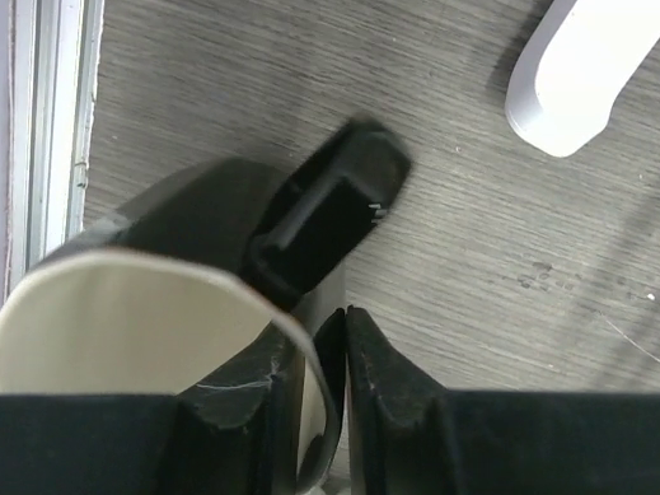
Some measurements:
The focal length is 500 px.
(1) black mug visible? Return a boolean.
Solution: True
(2) ok so point (267, 89) and point (182, 250), which one is further away from the camera in this shot
Solution: Point (267, 89)
(3) Would you say point (314, 225) sits under 3.3 inches away from the camera? Return a boolean.
Solution: False
